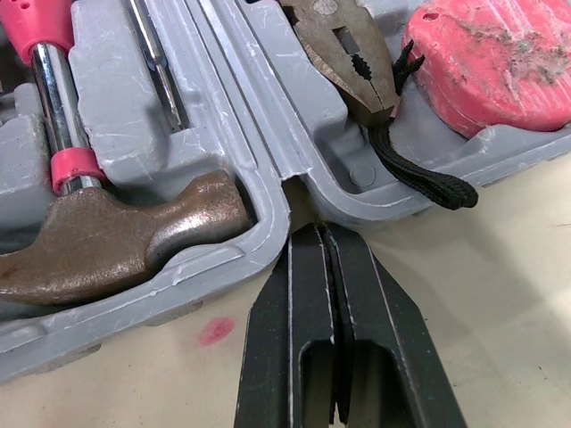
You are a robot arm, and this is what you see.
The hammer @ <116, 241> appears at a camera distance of 8.0 centimetres.
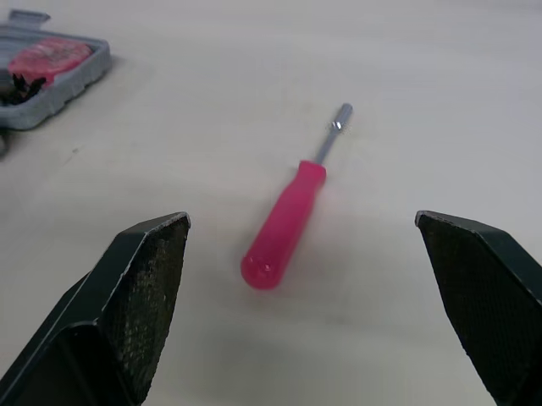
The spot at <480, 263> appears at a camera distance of 7.1 centimetres.
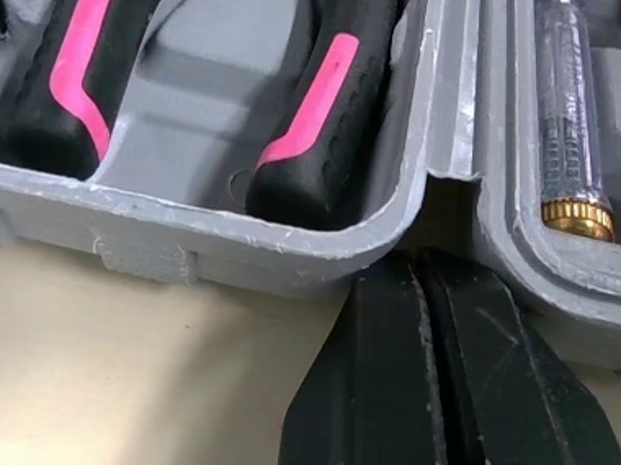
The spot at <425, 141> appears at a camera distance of 8.7 centimetres.
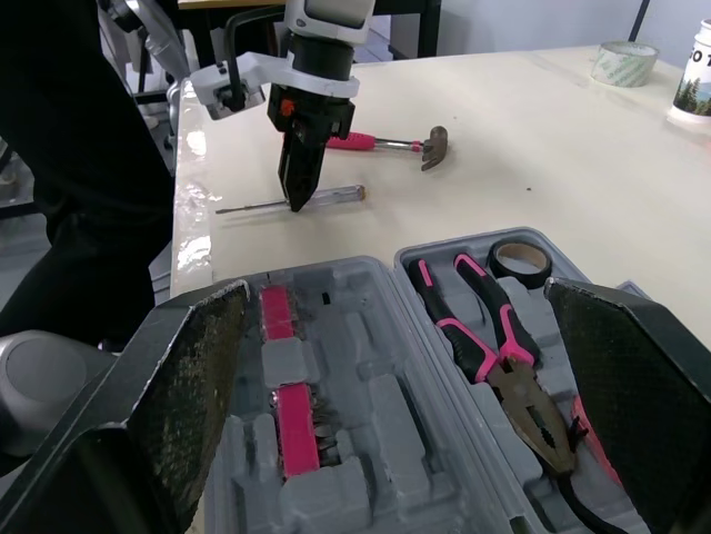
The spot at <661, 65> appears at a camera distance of 67.9 centimetres.
